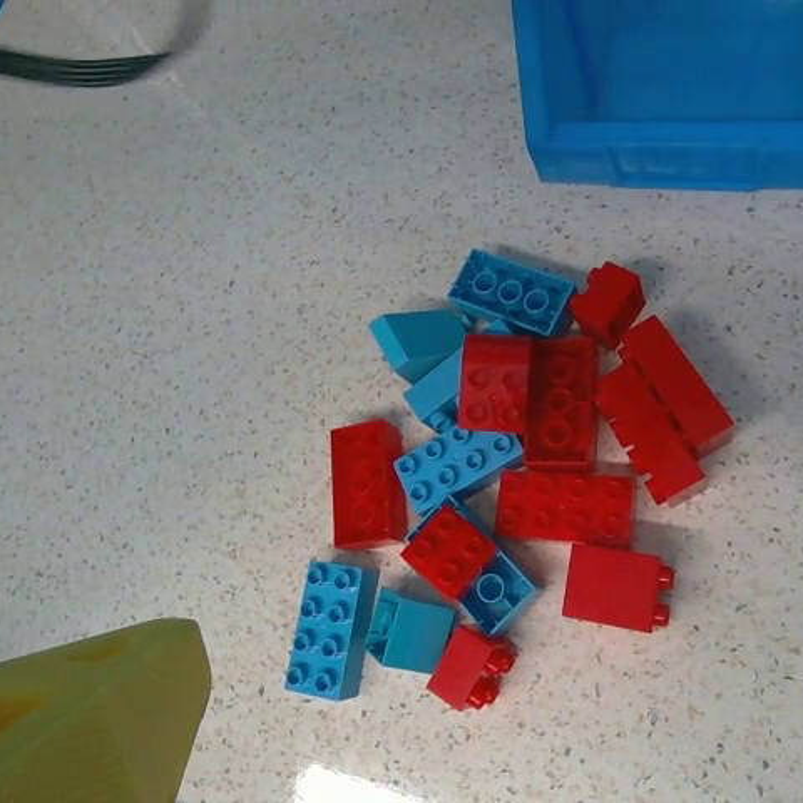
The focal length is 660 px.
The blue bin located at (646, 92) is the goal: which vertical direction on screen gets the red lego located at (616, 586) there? up
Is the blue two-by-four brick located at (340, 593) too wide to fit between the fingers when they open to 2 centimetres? yes
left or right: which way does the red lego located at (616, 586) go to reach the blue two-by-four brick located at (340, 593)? left
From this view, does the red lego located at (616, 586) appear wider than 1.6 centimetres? yes
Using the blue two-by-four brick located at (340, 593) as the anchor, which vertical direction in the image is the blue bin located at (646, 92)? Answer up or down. up
